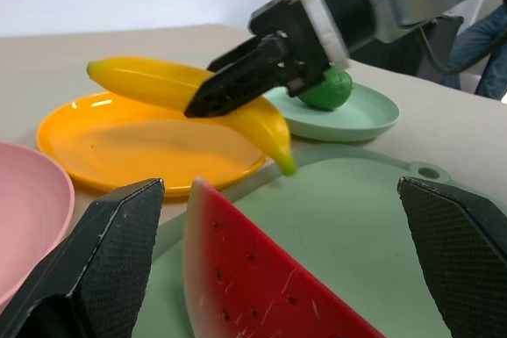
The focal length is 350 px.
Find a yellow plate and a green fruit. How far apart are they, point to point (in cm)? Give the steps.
Yellow plate: at (113, 140), depth ≈ 30.8 cm
Green fruit: at (325, 97), depth ≈ 40.1 cm
Gap in the image plane ≈ 21.6 cm
Depth gap = 40.1 - 30.8 = 9.3 cm
Straight-line distance = √(gap in the image plane² + depth gap²) = √(21.6² + 9.3²) = 23.5 cm
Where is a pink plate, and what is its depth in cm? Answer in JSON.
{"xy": [21, 192], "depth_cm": 22.2}
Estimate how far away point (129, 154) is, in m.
0.289
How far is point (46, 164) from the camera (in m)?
0.222
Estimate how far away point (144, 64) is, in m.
0.260
